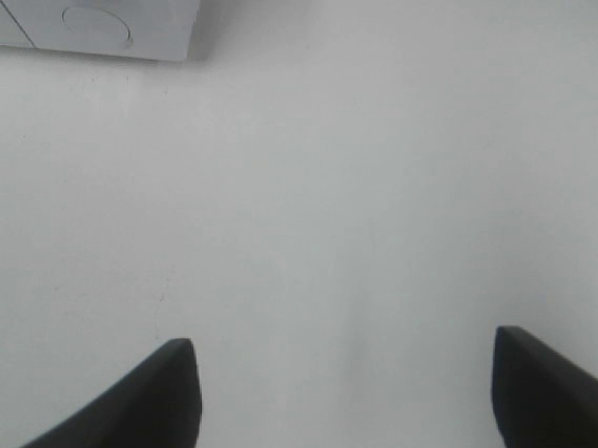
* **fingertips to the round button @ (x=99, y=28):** 10.4 inches
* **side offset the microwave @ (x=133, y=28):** left by 4.3 inches
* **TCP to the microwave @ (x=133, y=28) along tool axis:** 8.5 inches
